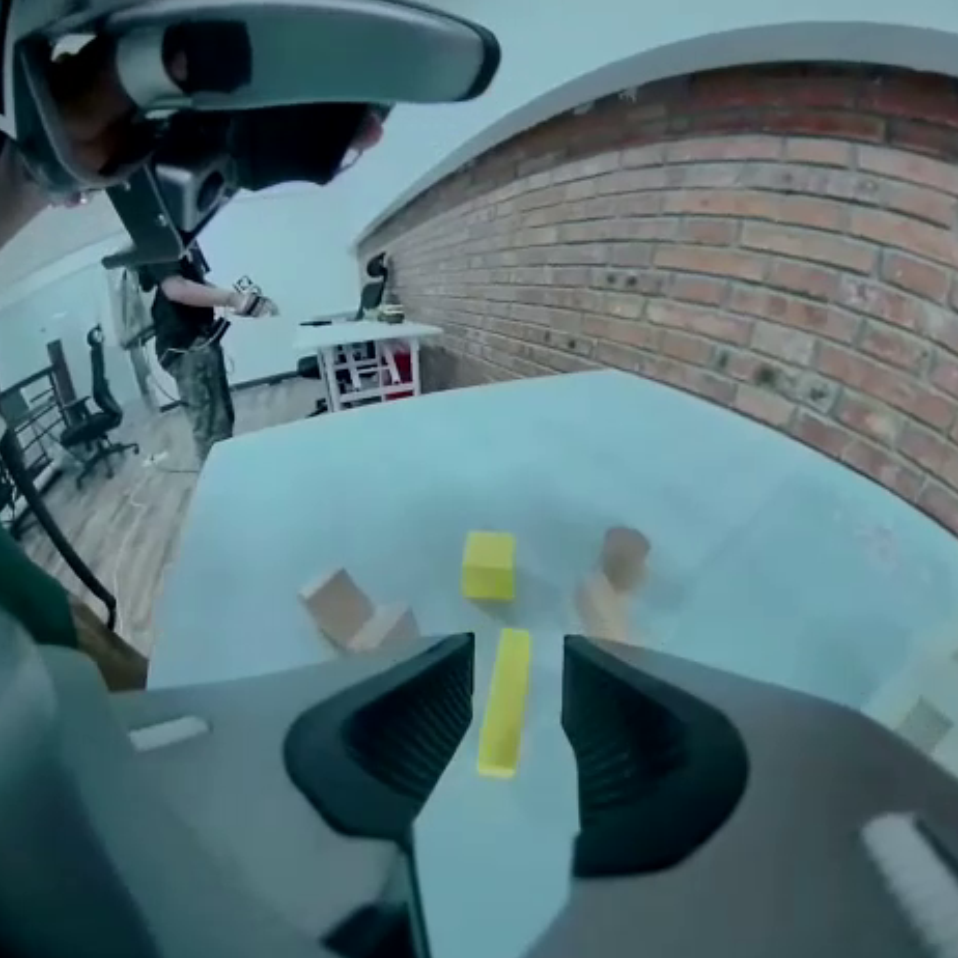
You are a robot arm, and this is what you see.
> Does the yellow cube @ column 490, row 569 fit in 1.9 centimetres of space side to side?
no
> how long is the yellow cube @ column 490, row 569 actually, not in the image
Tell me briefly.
Looks like 4.3 centimetres.
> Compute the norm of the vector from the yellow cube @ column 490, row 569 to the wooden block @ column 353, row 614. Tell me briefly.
About 8.2 centimetres, straight-line.
